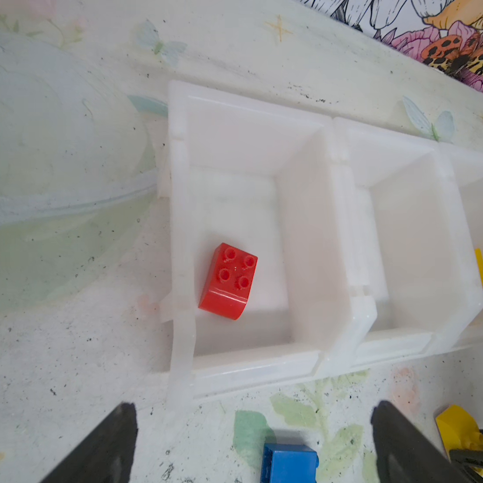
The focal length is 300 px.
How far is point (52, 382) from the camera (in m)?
0.180
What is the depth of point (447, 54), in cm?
45.8
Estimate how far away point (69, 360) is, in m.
0.186
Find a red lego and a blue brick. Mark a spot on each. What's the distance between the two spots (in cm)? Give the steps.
Red lego: pixel (227, 287), depth ~ 21.7 cm
Blue brick: pixel (291, 462), depth ~ 21.2 cm
Difference in the image plane ~ 12.7 cm
Depth difference = 21.7 - 21.2 = 0.5 cm
Distance = sqrt(difference in the image plane**2 + depth difference**2) = sqrt(12.7**2 + 0.5**2) = 12.7 cm
